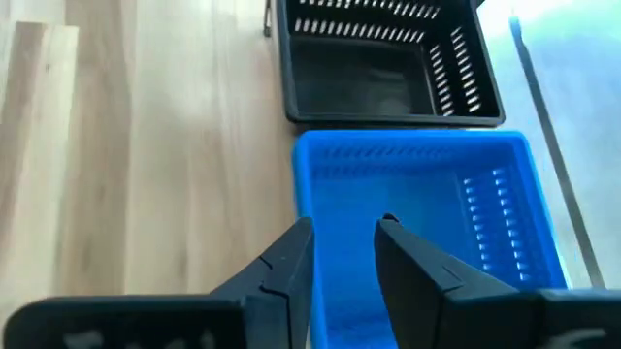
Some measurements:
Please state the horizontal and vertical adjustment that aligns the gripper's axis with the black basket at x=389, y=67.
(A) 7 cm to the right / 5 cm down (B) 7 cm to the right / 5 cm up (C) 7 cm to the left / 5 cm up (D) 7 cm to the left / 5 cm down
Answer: (B)
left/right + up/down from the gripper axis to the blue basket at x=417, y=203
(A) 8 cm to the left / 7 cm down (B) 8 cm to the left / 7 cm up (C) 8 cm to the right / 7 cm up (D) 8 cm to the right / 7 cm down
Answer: (D)
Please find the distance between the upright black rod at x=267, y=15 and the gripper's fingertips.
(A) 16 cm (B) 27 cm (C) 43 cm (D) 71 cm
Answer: (B)
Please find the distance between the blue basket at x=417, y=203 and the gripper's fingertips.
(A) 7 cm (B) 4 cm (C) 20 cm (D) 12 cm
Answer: (C)
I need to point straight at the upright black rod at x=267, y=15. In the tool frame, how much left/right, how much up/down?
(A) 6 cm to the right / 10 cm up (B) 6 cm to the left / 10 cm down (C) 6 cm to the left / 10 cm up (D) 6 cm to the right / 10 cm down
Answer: (C)
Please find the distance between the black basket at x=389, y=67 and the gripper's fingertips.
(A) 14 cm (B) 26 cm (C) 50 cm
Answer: (B)
